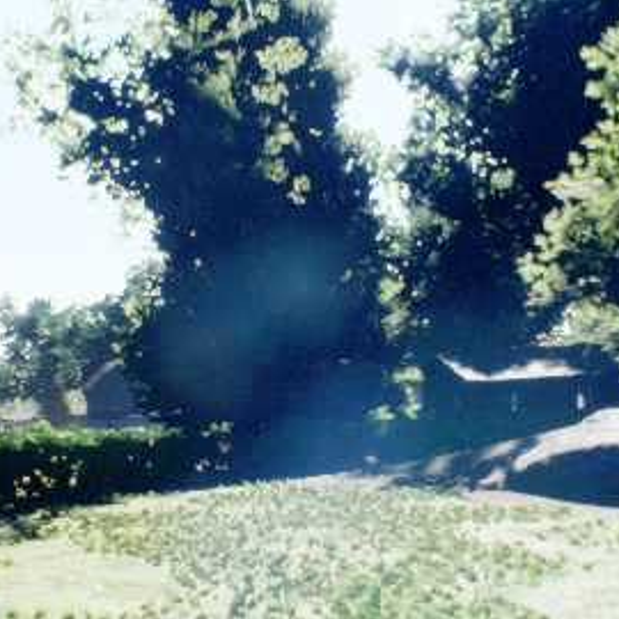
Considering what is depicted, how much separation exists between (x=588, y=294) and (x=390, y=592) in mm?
3127

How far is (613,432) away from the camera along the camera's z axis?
40.7ft

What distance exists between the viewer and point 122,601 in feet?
21.8

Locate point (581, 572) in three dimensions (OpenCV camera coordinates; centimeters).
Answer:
(263, 258, 702)

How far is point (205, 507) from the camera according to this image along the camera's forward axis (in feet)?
43.0

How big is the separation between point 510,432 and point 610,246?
24.7 meters

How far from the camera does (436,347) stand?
6888cm

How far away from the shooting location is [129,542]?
389 inches

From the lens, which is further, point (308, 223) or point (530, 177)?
point (530, 177)

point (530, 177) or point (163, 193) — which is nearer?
point (163, 193)

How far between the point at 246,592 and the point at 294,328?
84.9 feet

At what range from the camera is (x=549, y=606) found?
592cm

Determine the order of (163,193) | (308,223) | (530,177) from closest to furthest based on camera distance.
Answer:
1. (163,193)
2. (308,223)
3. (530,177)

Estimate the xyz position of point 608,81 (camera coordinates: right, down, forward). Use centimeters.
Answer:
(220, -164, 583)

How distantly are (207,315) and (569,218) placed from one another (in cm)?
2786

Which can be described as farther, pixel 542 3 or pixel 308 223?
pixel 542 3

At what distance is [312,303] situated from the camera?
1304 inches

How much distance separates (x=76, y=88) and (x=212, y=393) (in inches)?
547

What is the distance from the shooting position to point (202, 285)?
3209cm

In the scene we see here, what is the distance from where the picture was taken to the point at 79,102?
27011 mm

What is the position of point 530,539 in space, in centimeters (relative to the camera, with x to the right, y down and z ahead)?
(265, 281, 872)

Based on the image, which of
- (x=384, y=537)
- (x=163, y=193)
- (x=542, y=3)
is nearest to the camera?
(x=384, y=537)

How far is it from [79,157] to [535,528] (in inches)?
1050
